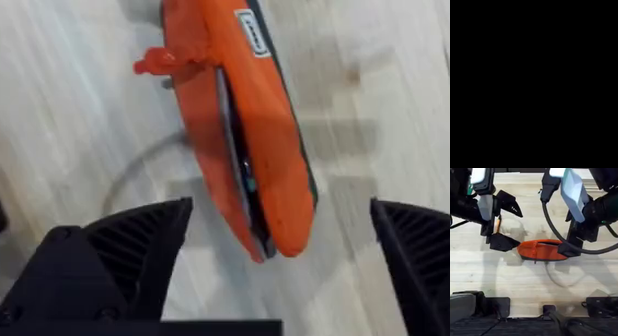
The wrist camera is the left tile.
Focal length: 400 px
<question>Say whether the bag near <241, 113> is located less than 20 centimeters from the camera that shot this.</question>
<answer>no</answer>
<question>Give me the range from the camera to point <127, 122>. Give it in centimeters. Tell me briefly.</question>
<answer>Along the camera's viewing axis, point <127, 122> is 35.6 centimeters out.</answer>
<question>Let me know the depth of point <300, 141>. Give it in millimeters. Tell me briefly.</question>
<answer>The distance between the lens and point <300, 141> is 347 millimeters.</answer>
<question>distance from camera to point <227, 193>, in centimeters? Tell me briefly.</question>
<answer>The estimated depth of point <227, 193> from the camera is 28.7 centimeters.</answer>
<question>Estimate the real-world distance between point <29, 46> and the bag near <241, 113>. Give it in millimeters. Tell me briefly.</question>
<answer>Point <29, 46> and the bag near <241, 113> sit about 202 millimeters from each other.</answer>
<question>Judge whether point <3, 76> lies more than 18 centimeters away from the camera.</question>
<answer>yes</answer>
